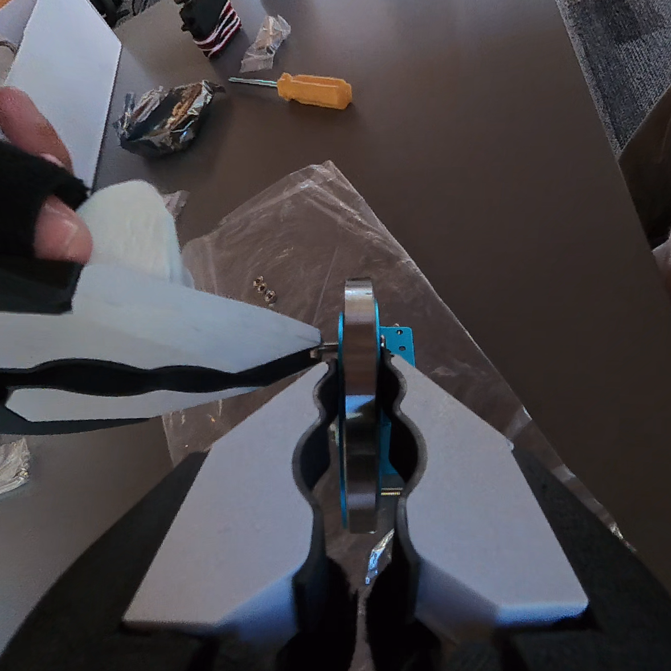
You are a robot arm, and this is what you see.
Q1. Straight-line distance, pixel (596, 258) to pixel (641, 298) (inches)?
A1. Approximately 1.1 inches

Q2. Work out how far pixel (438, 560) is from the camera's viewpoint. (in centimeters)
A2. Approximately 6.6 centimeters

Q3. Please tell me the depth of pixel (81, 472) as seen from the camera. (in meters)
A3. Approximately 0.290 meters

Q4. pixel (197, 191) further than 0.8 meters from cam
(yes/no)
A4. No

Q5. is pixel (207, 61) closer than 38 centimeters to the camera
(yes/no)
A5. No

